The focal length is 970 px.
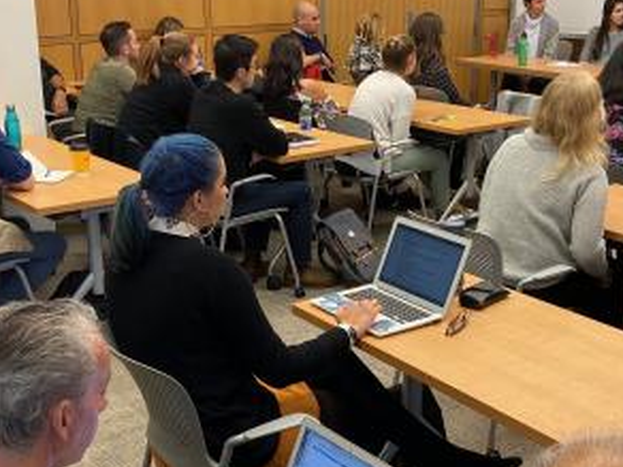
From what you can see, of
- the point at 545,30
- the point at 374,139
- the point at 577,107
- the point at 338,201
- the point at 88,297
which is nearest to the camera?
the point at 577,107

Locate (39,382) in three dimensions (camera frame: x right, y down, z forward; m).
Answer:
(-0.41, 0.22, 1.45)

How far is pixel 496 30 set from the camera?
409 inches

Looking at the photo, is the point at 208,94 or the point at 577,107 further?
the point at 208,94

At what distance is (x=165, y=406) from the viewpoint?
2.27 m

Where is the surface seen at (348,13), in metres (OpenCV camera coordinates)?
(0.35, -2.05, 9.07)

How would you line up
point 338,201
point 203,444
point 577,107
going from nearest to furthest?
point 203,444 → point 577,107 → point 338,201

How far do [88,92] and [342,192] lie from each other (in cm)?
196

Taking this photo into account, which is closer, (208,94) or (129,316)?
(129,316)

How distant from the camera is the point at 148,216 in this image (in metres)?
2.37

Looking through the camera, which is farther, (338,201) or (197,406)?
(338,201)

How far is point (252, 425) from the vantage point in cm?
241

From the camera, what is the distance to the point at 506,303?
9.12 feet

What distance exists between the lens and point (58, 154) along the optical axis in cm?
513

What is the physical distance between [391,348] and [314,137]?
3.05 m

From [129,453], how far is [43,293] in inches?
72.7

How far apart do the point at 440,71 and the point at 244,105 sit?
2542mm

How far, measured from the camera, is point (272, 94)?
19.5 feet

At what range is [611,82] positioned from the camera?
4.34m

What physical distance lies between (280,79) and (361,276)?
1.76 metres

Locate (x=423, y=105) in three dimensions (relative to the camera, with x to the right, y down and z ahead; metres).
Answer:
(0.75, -0.85, 6.48)

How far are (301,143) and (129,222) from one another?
9.82 feet

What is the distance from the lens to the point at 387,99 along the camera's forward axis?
225 inches
